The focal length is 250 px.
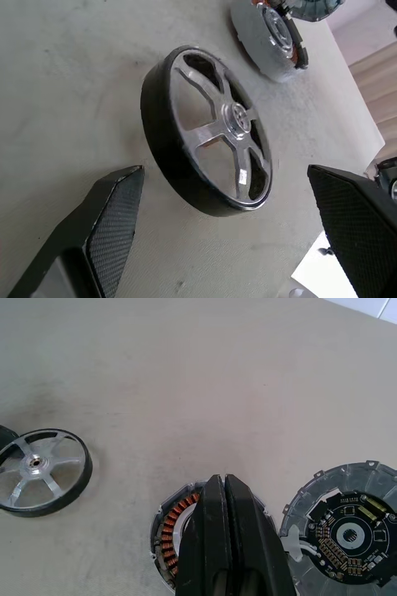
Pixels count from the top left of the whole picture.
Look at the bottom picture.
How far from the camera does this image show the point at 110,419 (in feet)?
0.921

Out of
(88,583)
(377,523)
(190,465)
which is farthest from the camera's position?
(190,465)

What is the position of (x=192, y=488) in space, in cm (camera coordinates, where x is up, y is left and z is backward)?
(-2.9, 0.3, -16.8)

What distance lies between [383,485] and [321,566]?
52mm

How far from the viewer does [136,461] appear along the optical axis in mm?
243

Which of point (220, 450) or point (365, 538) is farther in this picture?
point (220, 450)

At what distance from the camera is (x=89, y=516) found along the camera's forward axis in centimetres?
20.6

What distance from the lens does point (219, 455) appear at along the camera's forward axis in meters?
0.248

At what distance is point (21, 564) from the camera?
0.182m

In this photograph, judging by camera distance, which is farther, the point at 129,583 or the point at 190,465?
the point at 190,465

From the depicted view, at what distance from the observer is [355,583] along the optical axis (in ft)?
0.366

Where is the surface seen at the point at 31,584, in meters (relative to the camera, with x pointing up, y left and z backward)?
(-0.100, 0.118, -0.173)

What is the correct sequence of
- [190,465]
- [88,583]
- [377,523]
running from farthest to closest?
[190,465], [88,583], [377,523]

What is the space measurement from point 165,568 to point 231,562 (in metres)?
0.093

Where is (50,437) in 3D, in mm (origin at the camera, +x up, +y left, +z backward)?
(8, 133, -221)

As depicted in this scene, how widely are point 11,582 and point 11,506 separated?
2.22 inches

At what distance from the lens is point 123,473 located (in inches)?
9.22

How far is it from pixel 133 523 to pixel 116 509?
0.80 inches

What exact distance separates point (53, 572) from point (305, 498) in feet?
0.607

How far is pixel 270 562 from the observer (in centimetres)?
6.1

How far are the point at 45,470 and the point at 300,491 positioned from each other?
199mm

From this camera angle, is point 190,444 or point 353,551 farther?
point 190,444

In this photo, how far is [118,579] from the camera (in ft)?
0.575
